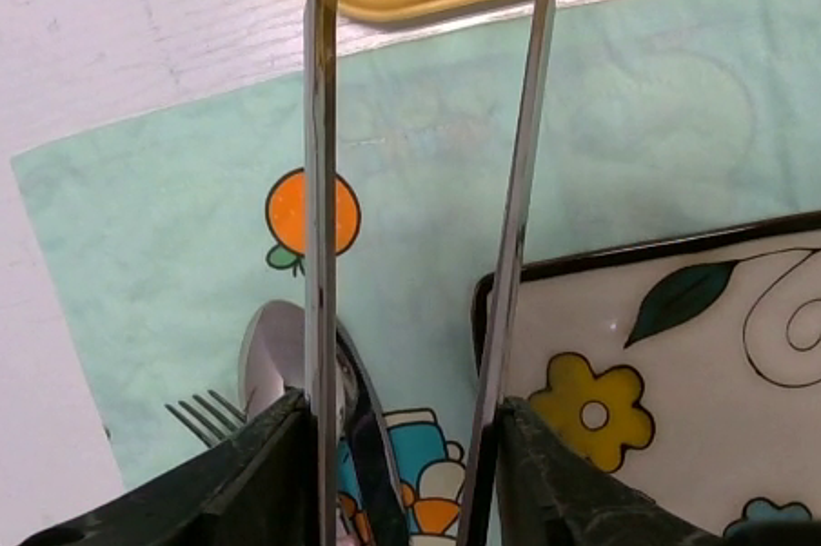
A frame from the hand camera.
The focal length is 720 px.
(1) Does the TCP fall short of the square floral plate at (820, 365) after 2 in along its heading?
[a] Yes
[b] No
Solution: [a]
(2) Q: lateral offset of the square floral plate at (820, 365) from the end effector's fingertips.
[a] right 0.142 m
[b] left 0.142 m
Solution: [a]
